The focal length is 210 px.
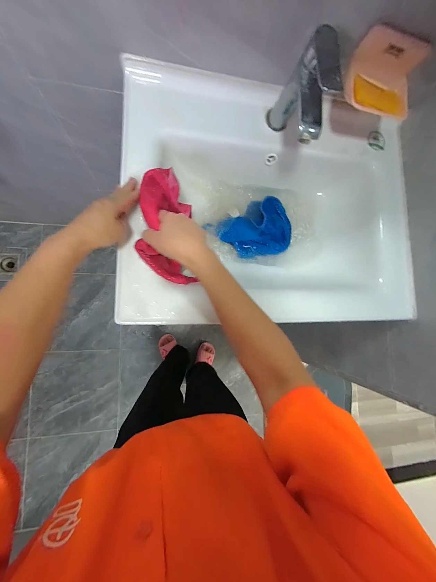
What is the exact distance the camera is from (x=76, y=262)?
0.871ft

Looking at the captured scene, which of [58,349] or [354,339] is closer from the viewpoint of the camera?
[354,339]

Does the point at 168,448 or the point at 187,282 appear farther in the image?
the point at 187,282

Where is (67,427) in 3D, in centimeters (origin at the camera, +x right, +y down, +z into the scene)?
(-73.2, 66.1, 103.3)

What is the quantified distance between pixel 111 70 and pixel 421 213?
67.9 centimetres

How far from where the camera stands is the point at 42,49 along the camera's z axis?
36.7 centimetres

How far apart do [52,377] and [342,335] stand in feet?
4.235

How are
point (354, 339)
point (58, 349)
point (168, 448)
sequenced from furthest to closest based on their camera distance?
point (58, 349) > point (354, 339) > point (168, 448)

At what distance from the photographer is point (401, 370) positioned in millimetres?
480

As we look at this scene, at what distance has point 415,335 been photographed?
1.479ft

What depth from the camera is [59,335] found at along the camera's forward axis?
106.7 cm

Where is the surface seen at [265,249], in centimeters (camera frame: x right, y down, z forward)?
(11.7, -10.0, 52.0)

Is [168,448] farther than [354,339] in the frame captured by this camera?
No

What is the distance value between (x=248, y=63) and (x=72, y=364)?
4.241 feet

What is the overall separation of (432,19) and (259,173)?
38.2 centimetres

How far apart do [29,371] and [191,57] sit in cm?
54.5

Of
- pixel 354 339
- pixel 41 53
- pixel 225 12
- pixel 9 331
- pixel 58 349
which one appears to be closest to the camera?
pixel 9 331

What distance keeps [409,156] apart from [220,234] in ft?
1.464

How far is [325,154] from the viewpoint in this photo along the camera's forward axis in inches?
19.09

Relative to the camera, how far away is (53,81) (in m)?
0.415

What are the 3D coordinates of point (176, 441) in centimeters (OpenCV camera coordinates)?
(-5.2, 18.9, 26.6)

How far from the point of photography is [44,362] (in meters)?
1.029

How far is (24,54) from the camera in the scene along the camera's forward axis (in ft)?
1.232
